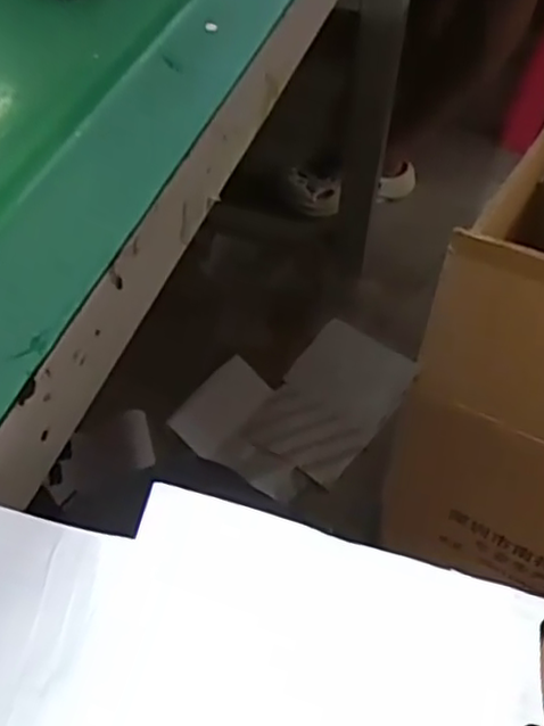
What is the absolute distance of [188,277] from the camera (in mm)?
1322

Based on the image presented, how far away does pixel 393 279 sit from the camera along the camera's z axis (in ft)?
4.48

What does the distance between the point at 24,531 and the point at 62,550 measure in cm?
1.4

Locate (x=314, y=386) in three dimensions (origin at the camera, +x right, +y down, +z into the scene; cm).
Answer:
(6.6, 3.6, 117.1)

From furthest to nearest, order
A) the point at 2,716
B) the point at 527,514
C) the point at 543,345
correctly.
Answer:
the point at 527,514
the point at 543,345
the point at 2,716

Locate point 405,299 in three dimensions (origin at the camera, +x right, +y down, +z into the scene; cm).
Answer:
(23.9, -11.3, 135.9)

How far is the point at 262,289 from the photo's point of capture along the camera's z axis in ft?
4.41

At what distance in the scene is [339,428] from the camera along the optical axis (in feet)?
3.73

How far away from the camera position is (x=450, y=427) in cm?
69.3

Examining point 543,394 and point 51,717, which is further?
point 543,394

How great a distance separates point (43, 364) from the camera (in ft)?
0.89

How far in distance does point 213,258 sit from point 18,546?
112.2cm

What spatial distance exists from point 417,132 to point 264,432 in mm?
866

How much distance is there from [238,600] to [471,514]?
55.5cm

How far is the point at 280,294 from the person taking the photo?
1.35 meters

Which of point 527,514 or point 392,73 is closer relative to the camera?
point 527,514

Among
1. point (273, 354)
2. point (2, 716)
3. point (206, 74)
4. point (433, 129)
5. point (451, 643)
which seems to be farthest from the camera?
point (433, 129)

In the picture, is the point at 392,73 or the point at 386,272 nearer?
the point at 392,73

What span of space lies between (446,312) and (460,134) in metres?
1.18

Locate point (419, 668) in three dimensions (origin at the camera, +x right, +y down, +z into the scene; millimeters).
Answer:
(50, 103, 253)

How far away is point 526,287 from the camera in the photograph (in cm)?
56.7

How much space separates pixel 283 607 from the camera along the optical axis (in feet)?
0.85

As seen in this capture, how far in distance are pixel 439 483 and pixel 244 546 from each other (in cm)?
52.0
